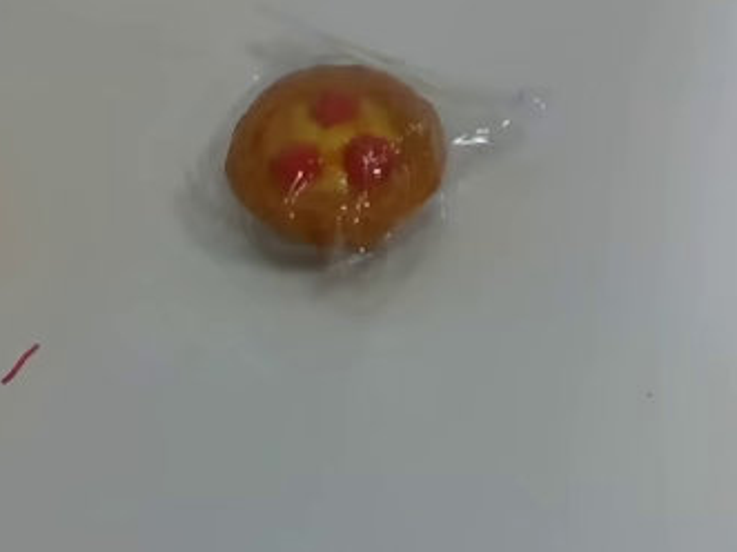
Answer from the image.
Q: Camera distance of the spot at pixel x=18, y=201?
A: Roughly 48.5 centimetres.
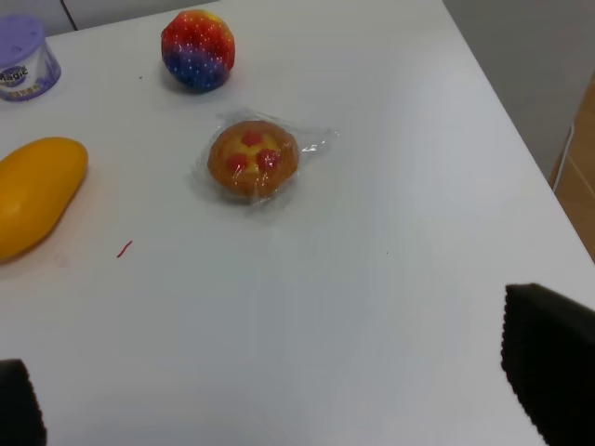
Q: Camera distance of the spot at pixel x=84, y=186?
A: Roughly 48.0 centimetres.
